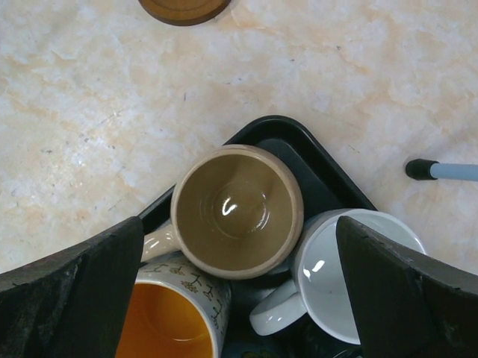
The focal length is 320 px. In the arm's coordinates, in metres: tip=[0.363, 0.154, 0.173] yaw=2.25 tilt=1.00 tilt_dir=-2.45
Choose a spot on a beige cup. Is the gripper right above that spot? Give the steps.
Beige cup: pixel (233, 229)
Spot straight below the gripper: (243, 224)
Offset right in the picture: about -0.010 m
Offset up in the picture: about -0.004 m
Picture right, in the arm's axes = (cos(yaw), sin(yaw)) = (cos(2.25), sin(2.25)) = (-0.628, 0.778)
Picture up, in the arm's axes = (-sin(yaw), cos(yaw)) = (-0.778, -0.628)
Move = offset right * picture right + offset up * picture up = -0.010 * (-0.628, 0.778) + (-0.004) * (-0.778, -0.628) = (0.009, -0.005) m
New position = tip + move = (0.363, 0.154) + (0.009, -0.005) = (0.372, 0.149) m
Distance to move = sqrt(0.009^2 + (-0.005)^2) = 0.010 m
Lined up (within 0.02 m)? 0.010 < 0.02, so yes
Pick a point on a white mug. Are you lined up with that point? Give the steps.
White mug: pixel (312, 294)
Spot straight below the gripper: (243, 224)
Offset right in the picture: about 0.048 m
Offset up in the picture: about -0.046 m
Picture right, in the arm's axes = (cos(yaw), sin(yaw)) = (cos(2.25), sin(2.25)) = (-0.628, 0.778)
Picture up, in the arm's axes = (-sin(yaw), cos(yaw)) = (-0.778, -0.628)
Move = offset right * picture right + offset up * picture up = 0.048 * (-0.628, 0.778) + (-0.046) * (-0.778, -0.628) = (0.006, 0.066) m
New position = tip + move = (0.363, 0.154) + (0.006, 0.066) = (0.369, 0.220) m
Distance to move = sqrt(0.006^2 + 0.066^2) = 0.066 m
Lined up (within 0.02 m)? 0.066 >= 0.02, so no
